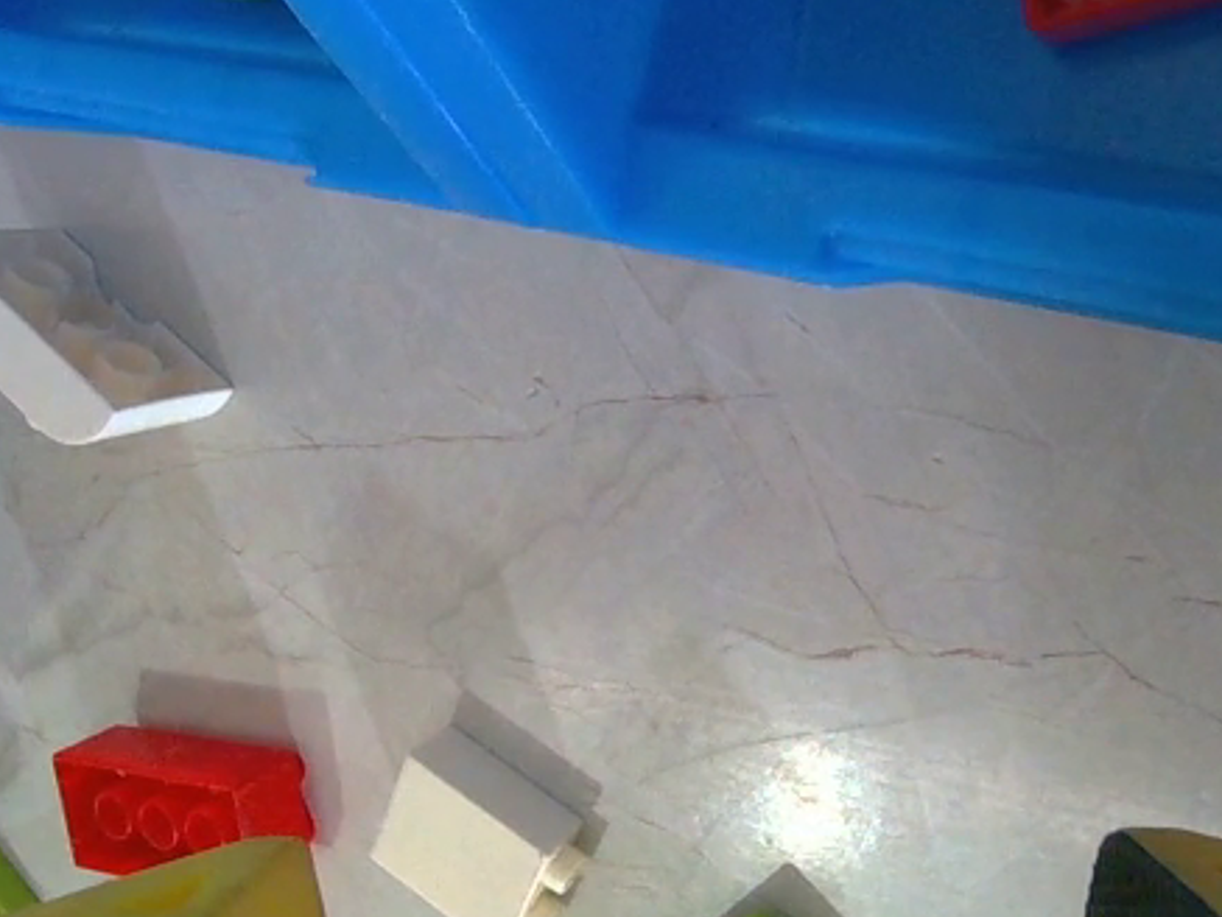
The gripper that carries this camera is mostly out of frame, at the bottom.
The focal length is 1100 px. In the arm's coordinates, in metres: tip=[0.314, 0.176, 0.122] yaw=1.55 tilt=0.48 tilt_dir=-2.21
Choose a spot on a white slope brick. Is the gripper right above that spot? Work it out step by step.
White slope brick: pixel (74, 334)
Spot straight below the gripper: (948, 571)
Error right in the picture ~ -0.185 m
Error up in the picture ~ 0.042 m
Picture right, in the arm's axes = (cos(yaw), sin(yaw)) = (cos(1.55), sin(1.55)) = (0.021, 1.000)
Picture up, in the arm's axes = (-sin(yaw), cos(yaw)) = (-1.000, 0.021)
Move = error right * picture right + error up * picture up = -0.185 * (0.021, 1.000) + 0.042 * (-1.000, 0.021) = (-0.046, -0.184) m
Goal = tip + move = (0.314, 0.176) + (-0.046, -0.184) = (0.268, -0.008) m
Distance to move = sqrt((-0.046)**2 + (-0.184)**2) = 0.190 m
Lined up (within 0.02 m)? 0.190 >= 0.02, so no
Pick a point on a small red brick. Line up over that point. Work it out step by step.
Small red brick: pixel (180, 795)
Spot straight below the gripper: (948, 571)
Error right in the picture ~ -0.178 m
Error up in the picture ~ -0.068 m
Picture right, in the arm's axes = (cos(yaw), sin(yaw)) = (cos(1.55), sin(1.55)) = (0.021, 1.000)
Picture up, in the arm's axes = (-sin(yaw), cos(yaw)) = (-1.000, 0.021)
Move = error right * picture right + error up * picture up = -0.178 * (0.021, 1.000) + (-0.068) * (-1.000, 0.021) = (0.064, -0.179) m
Goal = tip + move = (0.314, 0.176) + (0.064, -0.179) = (0.378, -0.003) m
Distance to move = sqrt(0.064**2 + (-0.179)**2) = 0.190 m
Lined up to begin with (within 0.02 m)? 0.190 >= 0.02, so no
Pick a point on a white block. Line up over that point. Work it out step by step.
White block: pixel (485, 842)
Spot straight below the gripper: (948, 571)
Error right in the picture ~ -0.093 m
Error up in the picture ~ -0.065 m
Picture right, in the arm's axes = (cos(yaw), sin(yaw)) = (cos(1.55), sin(1.55)) = (0.021, 1.000)
Picture up, in the arm's axes = (-sin(yaw), cos(yaw)) = (-1.000, 0.021)
Move = error right * picture right + error up * picture up = -0.093 * (0.021, 1.000) + (-0.065) * (-1.000, 0.021) = (0.063, -0.094) m
Goal = tip + move = (0.314, 0.176) + (0.063, -0.094) = (0.377, 0.082) m
Distance to move = sqrt(0.063**2 + (-0.094)**2) = 0.113 m
Lined up to begin with (within 0.02 m)? 0.113 >= 0.02, so no
